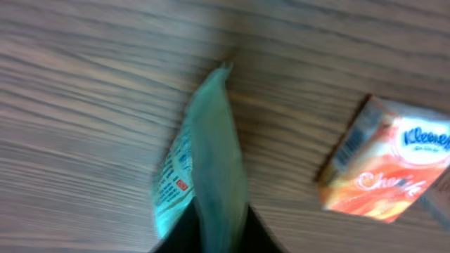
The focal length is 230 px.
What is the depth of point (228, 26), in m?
0.117
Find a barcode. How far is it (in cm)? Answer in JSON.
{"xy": [355, 140], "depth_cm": 13.8}
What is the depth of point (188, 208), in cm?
8.1
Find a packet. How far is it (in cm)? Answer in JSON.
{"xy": [389, 161], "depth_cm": 12.8}
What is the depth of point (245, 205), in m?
0.081
